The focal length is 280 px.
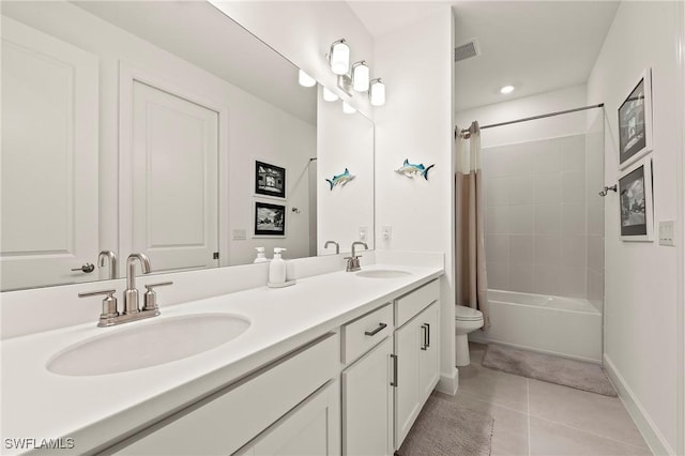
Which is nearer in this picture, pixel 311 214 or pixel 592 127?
pixel 311 214

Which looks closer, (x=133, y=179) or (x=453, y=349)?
(x=133, y=179)

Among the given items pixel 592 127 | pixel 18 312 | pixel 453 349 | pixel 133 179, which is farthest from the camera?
pixel 592 127

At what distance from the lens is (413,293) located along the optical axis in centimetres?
139

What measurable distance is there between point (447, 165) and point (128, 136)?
1.69 metres

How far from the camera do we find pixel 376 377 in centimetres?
104

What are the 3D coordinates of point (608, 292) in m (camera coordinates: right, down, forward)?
(1.99, 0.48, 2.11)

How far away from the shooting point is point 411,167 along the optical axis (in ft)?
6.57

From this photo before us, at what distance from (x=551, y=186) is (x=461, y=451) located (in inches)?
109

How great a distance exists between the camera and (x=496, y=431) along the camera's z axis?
4.85 feet

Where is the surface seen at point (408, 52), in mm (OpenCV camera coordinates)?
(484, -1286, 2070)

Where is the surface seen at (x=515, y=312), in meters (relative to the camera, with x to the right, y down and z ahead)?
(1.56, 0.76, 2.55)

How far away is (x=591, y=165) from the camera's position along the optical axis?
2662 mm

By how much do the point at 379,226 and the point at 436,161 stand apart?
0.61 meters

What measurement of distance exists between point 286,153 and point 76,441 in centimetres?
125

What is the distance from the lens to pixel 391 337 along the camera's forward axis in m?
1.16

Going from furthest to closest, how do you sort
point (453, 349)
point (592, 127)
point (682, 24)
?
point (592, 127), point (453, 349), point (682, 24)

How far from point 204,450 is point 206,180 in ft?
2.74

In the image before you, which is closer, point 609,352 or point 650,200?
point 650,200

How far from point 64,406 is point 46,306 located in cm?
47

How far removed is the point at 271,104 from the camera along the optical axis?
52.9 inches

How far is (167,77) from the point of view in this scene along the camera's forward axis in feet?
3.10

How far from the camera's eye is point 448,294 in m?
1.88
